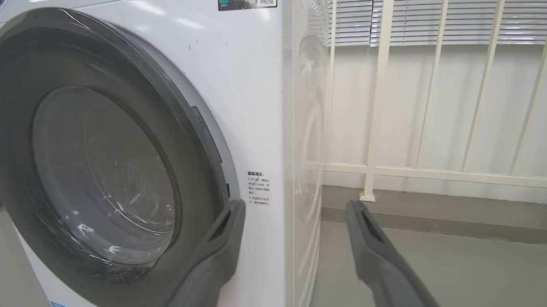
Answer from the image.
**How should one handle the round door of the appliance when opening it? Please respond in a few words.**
Pull gently by its rim.

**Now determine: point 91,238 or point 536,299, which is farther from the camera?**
Point 536,299.

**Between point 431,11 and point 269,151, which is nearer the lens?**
Point 269,151.

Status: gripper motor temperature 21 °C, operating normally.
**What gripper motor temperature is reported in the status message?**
The reported gripper motor temperature is 21 °C.

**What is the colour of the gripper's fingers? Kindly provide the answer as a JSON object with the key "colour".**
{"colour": "grey"}

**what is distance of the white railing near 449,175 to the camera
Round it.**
39 inches.

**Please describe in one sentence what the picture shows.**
The picture shows a white front-loading washing machine with a dark-rimmed round door on the left, a pale railing in front of a wall and blinds on the right, and two gripper fingers in the foreground.

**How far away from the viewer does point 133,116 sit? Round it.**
13 inches.

